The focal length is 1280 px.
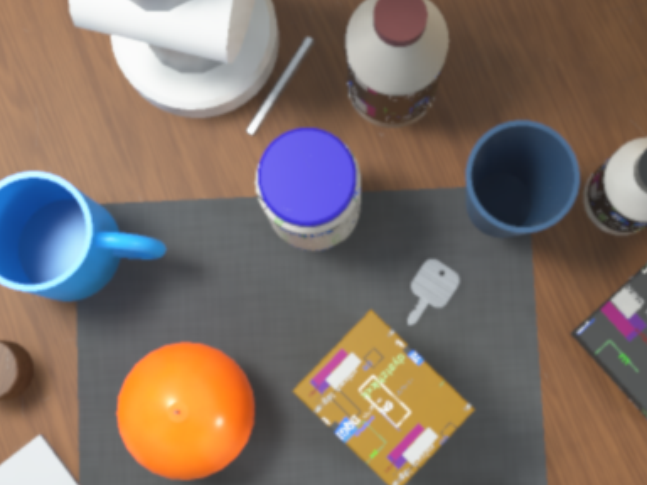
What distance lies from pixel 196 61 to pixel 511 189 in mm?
224

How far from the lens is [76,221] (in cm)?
85.4

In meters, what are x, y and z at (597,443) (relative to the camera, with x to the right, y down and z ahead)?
(0.179, 0.131, 0.835)

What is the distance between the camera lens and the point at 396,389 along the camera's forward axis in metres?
0.715

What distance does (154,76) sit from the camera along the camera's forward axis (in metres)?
0.833

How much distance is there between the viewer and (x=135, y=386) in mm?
779

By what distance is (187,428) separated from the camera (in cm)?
76.6

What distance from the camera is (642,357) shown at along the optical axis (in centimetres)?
81.7

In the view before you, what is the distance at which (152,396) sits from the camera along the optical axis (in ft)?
2.526

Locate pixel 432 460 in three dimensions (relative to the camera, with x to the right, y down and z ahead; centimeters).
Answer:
(7.1, 14.2, 83.5)

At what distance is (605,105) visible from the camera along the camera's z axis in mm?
859

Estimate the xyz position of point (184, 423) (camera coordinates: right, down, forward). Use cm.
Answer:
(-8.2, 10.7, 76.5)

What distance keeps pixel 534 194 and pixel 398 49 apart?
0.562ft

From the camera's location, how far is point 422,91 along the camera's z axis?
0.771 meters
